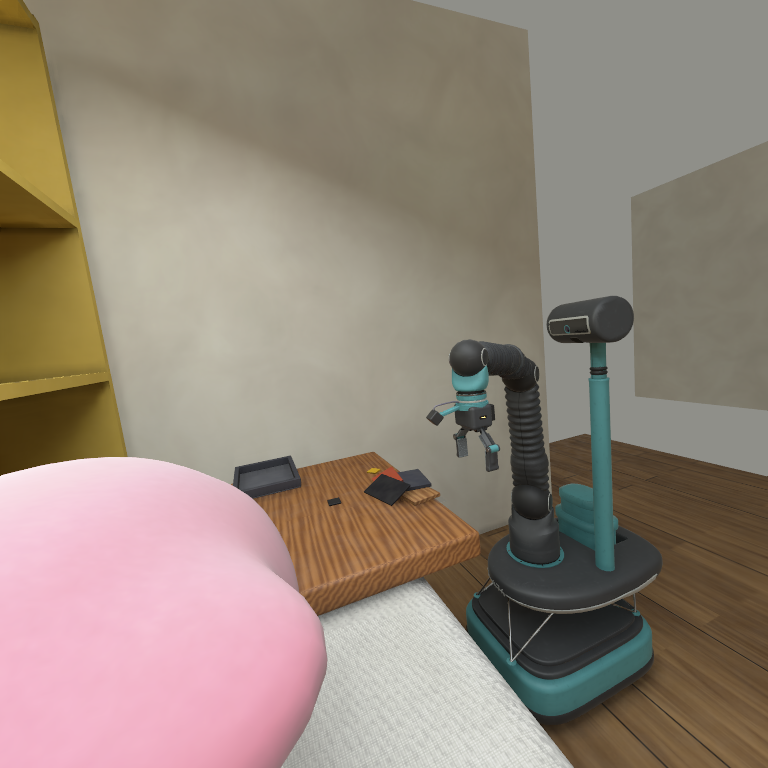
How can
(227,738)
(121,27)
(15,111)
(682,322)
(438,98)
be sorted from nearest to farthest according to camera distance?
(227,738) < (15,111) < (121,27) < (438,98) < (682,322)

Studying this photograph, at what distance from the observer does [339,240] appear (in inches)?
62.07

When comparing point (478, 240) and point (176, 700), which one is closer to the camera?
point (176, 700)

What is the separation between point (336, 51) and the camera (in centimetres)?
151.0

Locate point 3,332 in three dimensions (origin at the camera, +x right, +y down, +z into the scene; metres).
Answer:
(-1.183, -0.160, 1.098)

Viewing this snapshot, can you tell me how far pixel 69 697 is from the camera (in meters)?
0.128

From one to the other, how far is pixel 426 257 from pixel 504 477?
128.1cm

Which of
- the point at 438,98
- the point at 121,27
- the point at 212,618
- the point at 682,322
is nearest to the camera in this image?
the point at 212,618

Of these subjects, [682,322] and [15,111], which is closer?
[15,111]

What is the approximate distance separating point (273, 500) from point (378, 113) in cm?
168.8

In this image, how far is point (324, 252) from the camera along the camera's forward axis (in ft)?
5.109

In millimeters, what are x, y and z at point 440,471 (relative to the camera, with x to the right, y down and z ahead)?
(297, 461, 1859)

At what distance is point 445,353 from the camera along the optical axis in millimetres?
1815

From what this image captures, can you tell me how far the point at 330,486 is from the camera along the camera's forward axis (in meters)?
1.108

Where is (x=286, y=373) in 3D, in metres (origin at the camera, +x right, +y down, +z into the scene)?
(-0.425, -0.046, 1.539)

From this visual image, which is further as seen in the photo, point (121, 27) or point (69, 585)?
point (121, 27)

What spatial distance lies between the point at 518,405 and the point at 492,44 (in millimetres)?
1919

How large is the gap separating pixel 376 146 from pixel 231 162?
0.638 metres

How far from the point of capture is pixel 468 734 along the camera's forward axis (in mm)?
439

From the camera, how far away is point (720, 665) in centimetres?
112.2

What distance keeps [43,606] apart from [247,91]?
181.5cm

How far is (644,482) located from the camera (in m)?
2.377

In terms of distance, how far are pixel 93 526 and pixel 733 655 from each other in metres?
1.800
